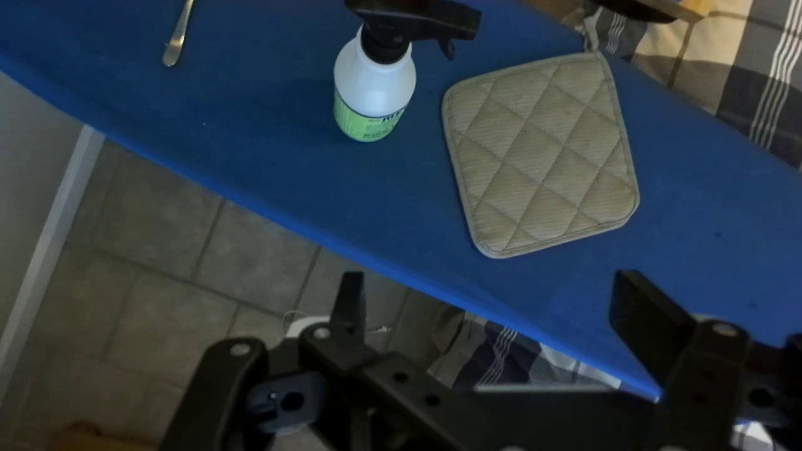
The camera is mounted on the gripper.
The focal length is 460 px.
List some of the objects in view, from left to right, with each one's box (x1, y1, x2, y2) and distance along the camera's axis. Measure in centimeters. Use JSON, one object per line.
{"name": "silver metal utensil", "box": [162, 0, 194, 67], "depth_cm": 47.2}
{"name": "white spray bottle", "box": [334, 0, 481, 142], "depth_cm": 33.8}
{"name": "plaid fabric", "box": [429, 310, 783, 451], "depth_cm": 94.5}
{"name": "beige quilted potholder", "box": [442, 52, 639, 258], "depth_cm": 52.7}
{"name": "plaid fabric", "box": [586, 0, 802, 169], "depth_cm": 76.5}

